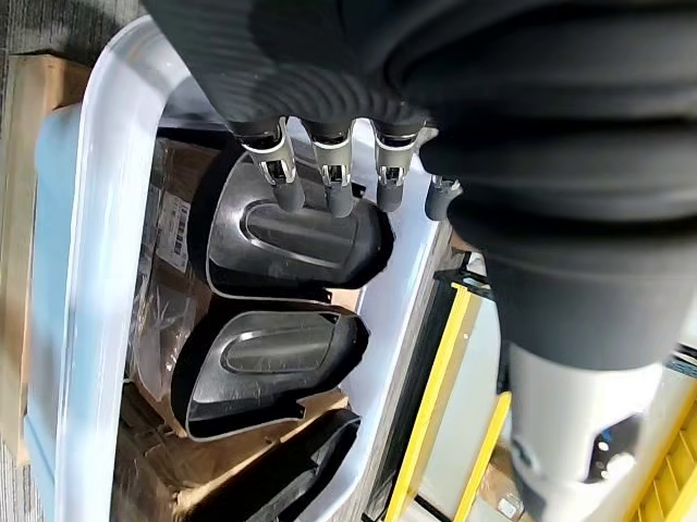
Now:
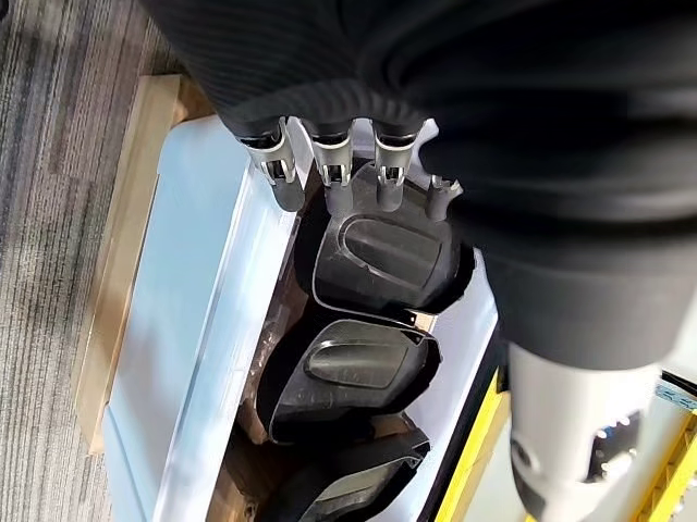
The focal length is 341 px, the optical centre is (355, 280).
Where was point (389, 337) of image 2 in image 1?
[310, 321]
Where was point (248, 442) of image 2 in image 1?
[177, 436]
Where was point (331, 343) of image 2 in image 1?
[250, 335]
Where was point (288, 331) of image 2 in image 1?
[196, 324]
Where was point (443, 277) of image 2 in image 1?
[365, 252]
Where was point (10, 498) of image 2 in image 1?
out of view
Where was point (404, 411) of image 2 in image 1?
[337, 386]
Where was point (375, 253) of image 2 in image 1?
[284, 237]
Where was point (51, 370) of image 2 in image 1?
out of view
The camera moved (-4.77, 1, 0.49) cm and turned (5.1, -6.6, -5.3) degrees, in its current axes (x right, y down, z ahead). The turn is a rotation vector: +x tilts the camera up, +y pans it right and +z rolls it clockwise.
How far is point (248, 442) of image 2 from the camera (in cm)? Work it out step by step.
Same point in image 1: (177, 436)
Lens distortion: small
Corrected for the turn = (177, 436) rotated by (-5.1, 6.6, 5.3) degrees = (203, 449)
Shift in x = 203 - 248 = -45 px
Pixels from centre = 203 - 355 = -152 px
Depth = (focal length * move right - pixels from centre * move ahead) / shift = (341 * (-4.77) - (-152) * 0.49) / (-45) = (-1626.57 - (-74.48)) / (-45) = -1552.09 / (-45) = 34.5 cm
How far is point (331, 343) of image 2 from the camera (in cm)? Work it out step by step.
Same point in image 1: (250, 335)
Lens distortion: small
Corrected for the turn = (250, 335) rotated by (-5.1, 6.6, 5.3) degrees = (284, 356)
Shift in x = 284 - 331 = -47 px
Pixels from centre = 284 - 355 = -71 px
Depth = (focal length * move right - pixels from centre * move ahead) / shift = (341 * (-4.77) - (-71) * 0.49) / (-47) = (-1626.57 - (-34.79)) / (-47) = -1591.78 / (-47) = 33.9 cm
